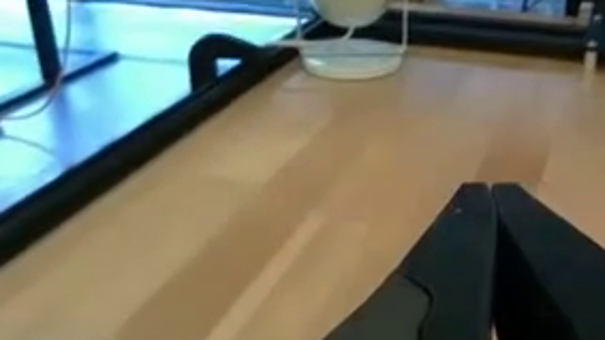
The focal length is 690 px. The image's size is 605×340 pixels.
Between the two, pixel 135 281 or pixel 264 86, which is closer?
pixel 135 281

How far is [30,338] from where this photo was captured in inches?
15.01

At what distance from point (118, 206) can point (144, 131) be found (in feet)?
0.280

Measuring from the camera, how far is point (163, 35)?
148.57 inches

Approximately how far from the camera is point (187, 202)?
49.5 cm

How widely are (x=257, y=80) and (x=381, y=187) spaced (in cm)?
24.4

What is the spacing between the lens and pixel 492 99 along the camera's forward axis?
2.055 feet

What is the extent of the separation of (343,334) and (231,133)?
532 mm

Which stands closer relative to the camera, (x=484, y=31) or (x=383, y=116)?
(x=383, y=116)

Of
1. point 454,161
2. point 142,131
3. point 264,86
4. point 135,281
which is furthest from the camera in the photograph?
point 264,86

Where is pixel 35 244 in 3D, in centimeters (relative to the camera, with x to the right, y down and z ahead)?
(-16.1, 4.4, 45.9)

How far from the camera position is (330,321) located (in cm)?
37.2

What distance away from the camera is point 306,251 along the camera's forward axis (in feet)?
1.415

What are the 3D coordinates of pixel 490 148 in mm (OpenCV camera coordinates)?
(149, -16, 537)

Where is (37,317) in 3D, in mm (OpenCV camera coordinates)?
(-136, 76, 397)

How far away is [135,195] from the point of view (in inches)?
19.94

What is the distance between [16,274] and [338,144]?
24.4 cm

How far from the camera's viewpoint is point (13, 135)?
278.5cm

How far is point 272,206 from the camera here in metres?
0.482

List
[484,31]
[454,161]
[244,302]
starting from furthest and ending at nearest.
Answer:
[484,31], [454,161], [244,302]

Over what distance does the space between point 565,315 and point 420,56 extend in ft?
2.290

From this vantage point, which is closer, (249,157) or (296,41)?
(249,157)

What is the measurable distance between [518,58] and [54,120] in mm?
2489
